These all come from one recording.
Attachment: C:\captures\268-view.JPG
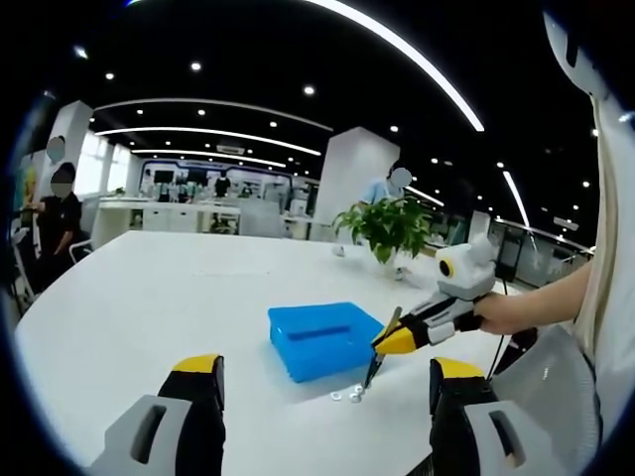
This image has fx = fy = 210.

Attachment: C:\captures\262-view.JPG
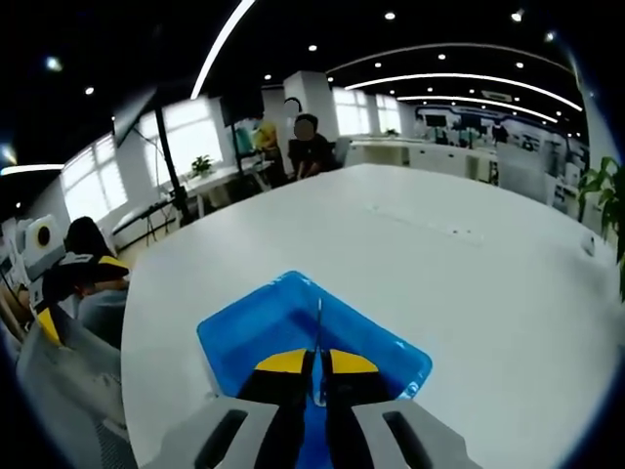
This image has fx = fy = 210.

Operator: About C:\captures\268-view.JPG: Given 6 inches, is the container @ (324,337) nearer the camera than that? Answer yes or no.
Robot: no
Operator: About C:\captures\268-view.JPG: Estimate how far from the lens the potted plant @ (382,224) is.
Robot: 28.3 inches
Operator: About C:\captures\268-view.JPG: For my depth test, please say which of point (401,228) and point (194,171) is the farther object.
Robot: point (194,171)
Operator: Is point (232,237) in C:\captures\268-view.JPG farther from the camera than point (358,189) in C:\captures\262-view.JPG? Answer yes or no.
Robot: yes
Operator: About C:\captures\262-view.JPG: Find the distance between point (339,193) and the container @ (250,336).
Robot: 20.3 inches
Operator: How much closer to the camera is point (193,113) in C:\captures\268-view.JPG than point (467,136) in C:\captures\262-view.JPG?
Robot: 22.3 inches
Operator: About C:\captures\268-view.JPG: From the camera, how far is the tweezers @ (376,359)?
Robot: 9.4 inches
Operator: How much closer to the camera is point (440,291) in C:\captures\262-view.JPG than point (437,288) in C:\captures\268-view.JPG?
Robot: 22.3 inches
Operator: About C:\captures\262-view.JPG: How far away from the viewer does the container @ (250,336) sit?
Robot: 8.1 inches
